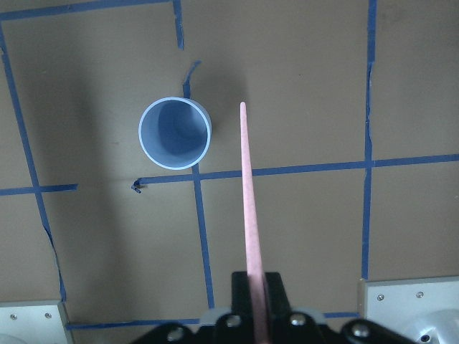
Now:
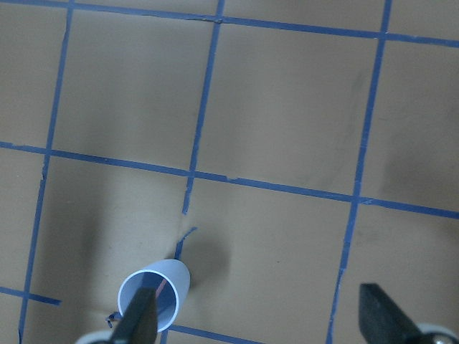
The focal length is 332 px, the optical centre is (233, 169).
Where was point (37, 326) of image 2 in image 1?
[62, 216]
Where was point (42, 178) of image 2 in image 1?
[3, 53]
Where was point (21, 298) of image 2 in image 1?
[32, 194]
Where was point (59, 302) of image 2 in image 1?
[76, 185]
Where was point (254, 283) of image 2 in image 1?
[278, 105]
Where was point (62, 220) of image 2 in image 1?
[44, 96]
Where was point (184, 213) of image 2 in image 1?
[181, 47]
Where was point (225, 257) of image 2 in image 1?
[240, 86]
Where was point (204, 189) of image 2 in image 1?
[195, 12]
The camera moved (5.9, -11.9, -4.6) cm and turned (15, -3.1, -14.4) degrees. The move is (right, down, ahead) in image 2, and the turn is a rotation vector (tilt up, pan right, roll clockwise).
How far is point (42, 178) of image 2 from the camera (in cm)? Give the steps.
Match in image 1: (3, 53)
Lens distortion: small
Corrected for the turn = (3, 53) rotated by (-15, 3.1, 14.4) degrees = (65, 100)
Parallax in y = 100 − 178 = -78 px
Pixels from centre = 100 − 169 = -69 px
Depth = (focal length × move down − pixels from centre × move ahead) ÷ parallax = (332 × (-11.9) − (-69) × (-4.6)) ÷ (-78) = (-3950.8 − 317.4) ÷ (-78) = -4268.2 ÷ (-78) = 54.7 cm
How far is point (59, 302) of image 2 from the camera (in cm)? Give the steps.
Match in image 1: (76, 185)
Lens distortion: small
Corrected for the turn = (76, 185) rotated by (-15, 3.1, 14.4) degrees = (83, 234)
Parallax in y = 234 − 302 = -68 px
Pixels from centre = 234 − 169 = 65 px
Depth = (focal length × move down − pixels from centre × move ahead) ÷ parallax = (332 × (-11.9) − 65 × (-4.6)) ÷ (-68) = (-3950.8 − (-299)) ÷ (-68) = -3651.8 ÷ (-68) = 53.7 cm
